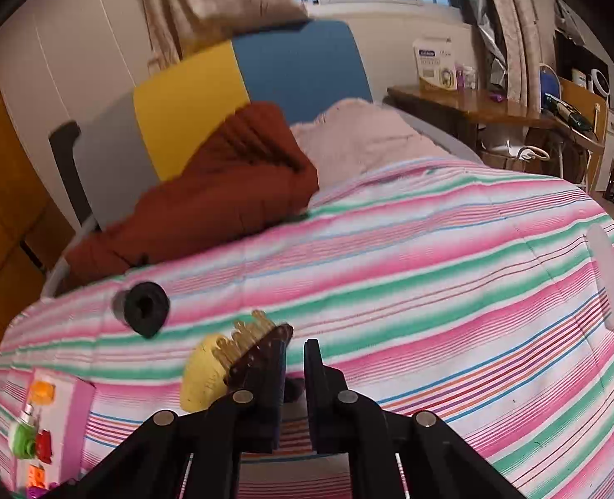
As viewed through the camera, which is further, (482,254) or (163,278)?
(163,278)

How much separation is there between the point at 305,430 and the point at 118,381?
20.9cm

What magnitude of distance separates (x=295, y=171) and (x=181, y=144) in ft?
2.008

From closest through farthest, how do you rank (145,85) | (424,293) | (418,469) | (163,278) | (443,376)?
(418,469) < (443,376) < (424,293) < (163,278) < (145,85)

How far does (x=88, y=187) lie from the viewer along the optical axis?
718 millimetres

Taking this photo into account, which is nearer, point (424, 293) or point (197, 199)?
point (424, 293)

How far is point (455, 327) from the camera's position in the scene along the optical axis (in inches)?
7.02

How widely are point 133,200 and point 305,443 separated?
94.8 cm

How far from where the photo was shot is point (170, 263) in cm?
31.9

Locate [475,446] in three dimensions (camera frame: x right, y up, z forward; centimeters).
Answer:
(11.8, -12.7, 10.5)

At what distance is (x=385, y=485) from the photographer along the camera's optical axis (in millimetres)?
39

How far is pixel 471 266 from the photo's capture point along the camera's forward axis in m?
0.216

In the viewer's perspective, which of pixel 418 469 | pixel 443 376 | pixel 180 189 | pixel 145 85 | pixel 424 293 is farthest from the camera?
pixel 145 85

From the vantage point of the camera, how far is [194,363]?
0.580 feet

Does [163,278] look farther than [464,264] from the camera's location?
Yes

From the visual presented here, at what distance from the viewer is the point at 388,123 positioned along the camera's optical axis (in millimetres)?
473

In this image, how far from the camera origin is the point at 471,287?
20.0cm

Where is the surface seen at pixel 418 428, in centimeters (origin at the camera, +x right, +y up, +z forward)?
(3.5, -5.2, 5.7)

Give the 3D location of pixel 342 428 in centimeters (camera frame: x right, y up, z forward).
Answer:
(1.2, -5.6, 6.6)

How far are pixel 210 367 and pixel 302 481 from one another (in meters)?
0.111

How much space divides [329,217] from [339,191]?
2.44 inches

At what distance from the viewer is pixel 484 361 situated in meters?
0.149
